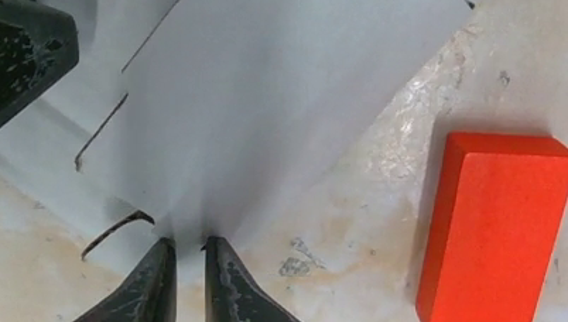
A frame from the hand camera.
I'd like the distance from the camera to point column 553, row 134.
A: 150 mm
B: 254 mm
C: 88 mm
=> A
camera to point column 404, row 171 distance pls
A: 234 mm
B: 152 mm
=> B
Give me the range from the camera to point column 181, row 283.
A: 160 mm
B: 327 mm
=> A
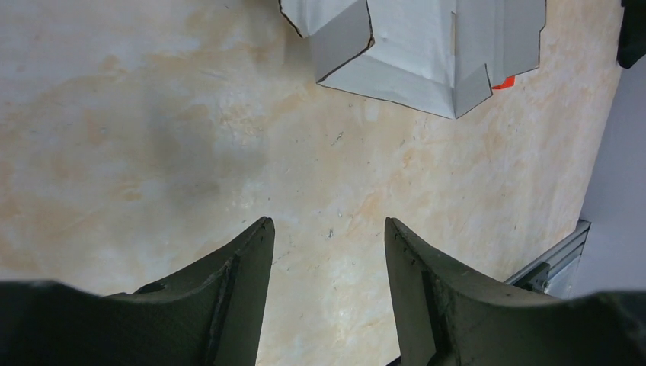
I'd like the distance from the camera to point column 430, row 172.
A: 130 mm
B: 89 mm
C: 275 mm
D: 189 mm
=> C
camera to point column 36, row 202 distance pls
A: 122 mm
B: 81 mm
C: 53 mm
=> A
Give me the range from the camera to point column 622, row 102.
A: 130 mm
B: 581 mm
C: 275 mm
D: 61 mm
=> B
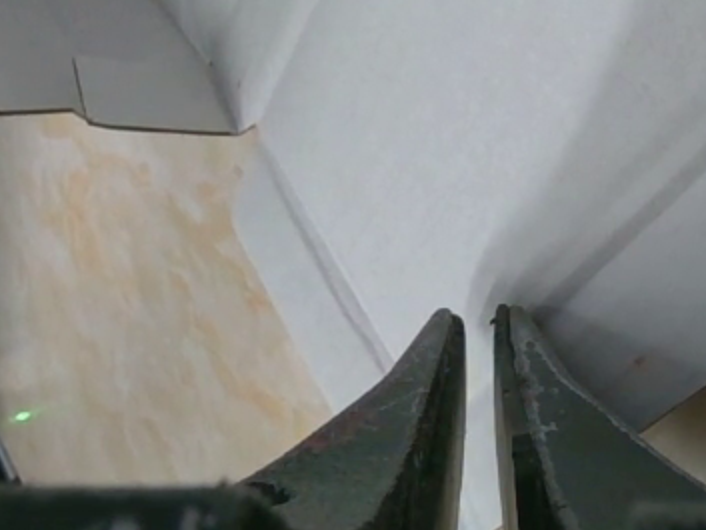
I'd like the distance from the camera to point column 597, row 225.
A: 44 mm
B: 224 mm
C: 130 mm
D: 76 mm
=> C
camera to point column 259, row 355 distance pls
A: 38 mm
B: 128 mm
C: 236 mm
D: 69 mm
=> C
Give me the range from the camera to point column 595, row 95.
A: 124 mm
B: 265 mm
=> A
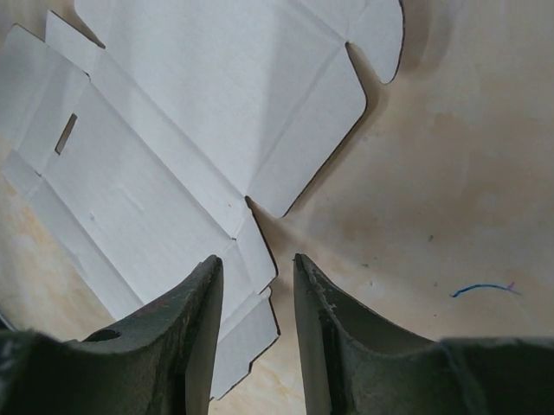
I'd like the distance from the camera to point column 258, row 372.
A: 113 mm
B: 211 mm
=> B
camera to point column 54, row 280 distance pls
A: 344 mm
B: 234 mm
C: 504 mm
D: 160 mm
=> A
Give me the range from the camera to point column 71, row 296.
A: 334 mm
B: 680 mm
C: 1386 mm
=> A
